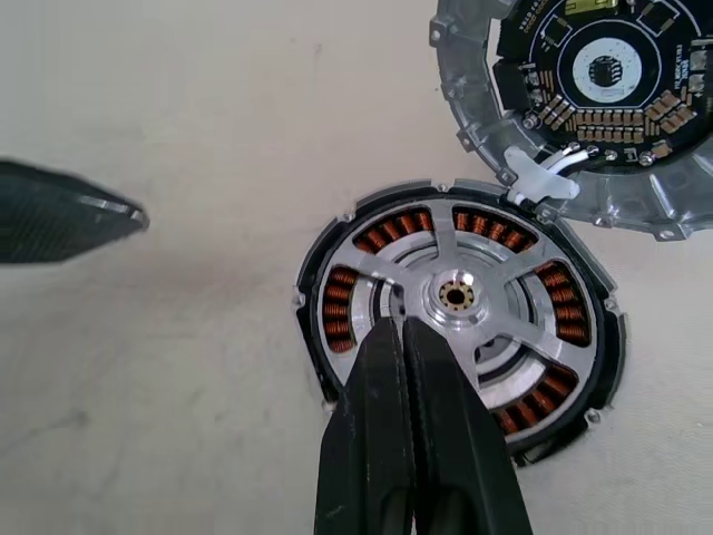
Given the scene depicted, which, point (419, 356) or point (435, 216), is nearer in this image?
point (419, 356)

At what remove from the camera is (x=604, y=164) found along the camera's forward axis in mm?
103

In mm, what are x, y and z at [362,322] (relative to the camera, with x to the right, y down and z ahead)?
(3, 16, 117)

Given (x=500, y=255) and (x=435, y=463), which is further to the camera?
(x=500, y=255)

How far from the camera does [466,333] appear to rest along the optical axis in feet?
0.361

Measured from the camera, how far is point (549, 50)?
0.098 metres

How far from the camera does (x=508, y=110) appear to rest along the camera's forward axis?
11.3 centimetres

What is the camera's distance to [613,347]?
108mm

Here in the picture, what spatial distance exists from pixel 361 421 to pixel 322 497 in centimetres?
1.2

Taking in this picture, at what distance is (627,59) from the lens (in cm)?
8.9

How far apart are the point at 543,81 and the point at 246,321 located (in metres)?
0.104

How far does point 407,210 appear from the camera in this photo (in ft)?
0.436

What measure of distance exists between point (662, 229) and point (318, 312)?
0.084 m

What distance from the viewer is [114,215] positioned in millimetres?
97

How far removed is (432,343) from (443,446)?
0.026 meters

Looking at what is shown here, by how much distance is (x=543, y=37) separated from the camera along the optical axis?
9.7 cm

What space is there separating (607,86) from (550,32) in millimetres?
17

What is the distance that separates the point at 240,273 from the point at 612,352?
0.109 metres

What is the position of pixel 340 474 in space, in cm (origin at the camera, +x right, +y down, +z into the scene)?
(-0.2, 2.9, 6.0)

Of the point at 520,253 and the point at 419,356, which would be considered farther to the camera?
the point at 520,253

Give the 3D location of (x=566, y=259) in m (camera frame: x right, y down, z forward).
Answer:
(0.058, -0.001, 0.117)
